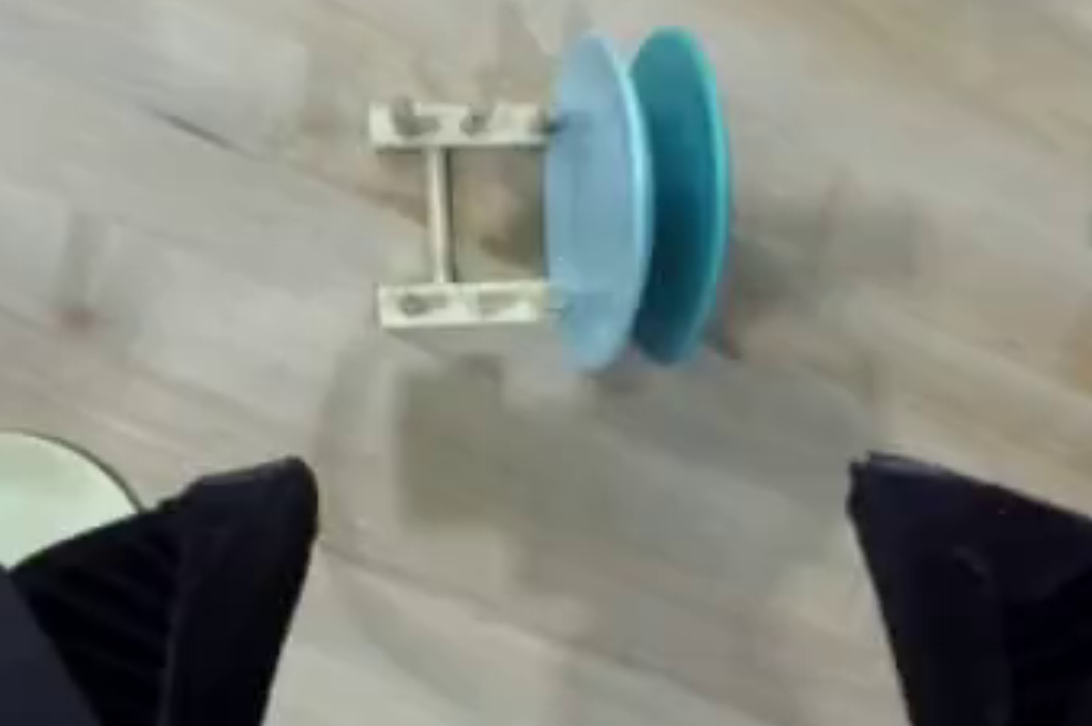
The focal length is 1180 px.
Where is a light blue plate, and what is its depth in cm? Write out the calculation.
Location: (602, 184)
Opposite edges: (597, 40), (597, 367)
Size in pixels = 367 - 40 = 327 px
Real size ≈ 11.1 cm
Distance from the camera = focal length × real size / size in pixels = 1180 × 11.1 / 327 = 40.1 cm
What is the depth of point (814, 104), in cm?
47.6
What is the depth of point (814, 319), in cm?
48.6
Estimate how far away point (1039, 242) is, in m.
0.493
